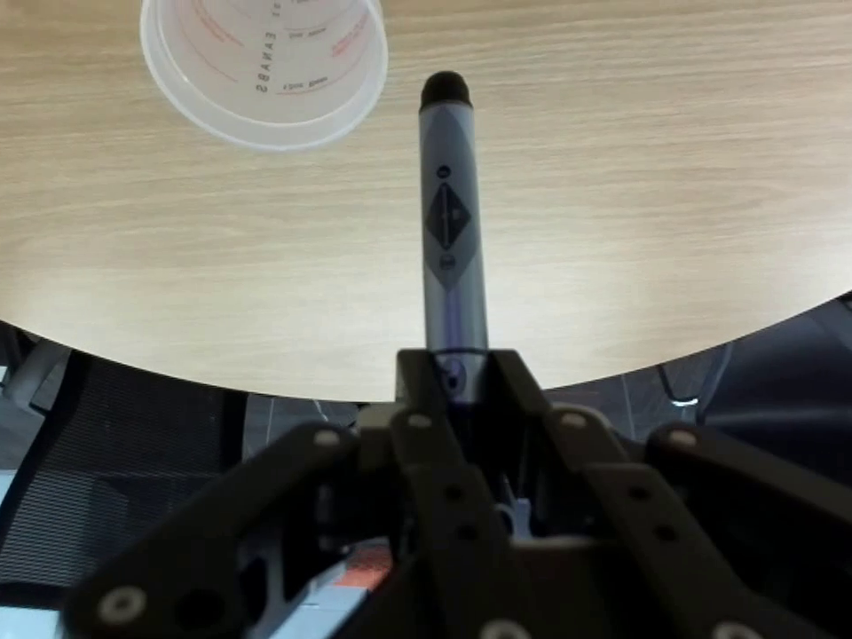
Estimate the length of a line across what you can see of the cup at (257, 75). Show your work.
Physical span ≈ 8.9 cm
Edges: (152, 75), (386, 75)
Span in pixels = 386 - 152 = 234 px
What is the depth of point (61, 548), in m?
1.124
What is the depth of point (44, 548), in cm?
111.7
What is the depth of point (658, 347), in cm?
60.8
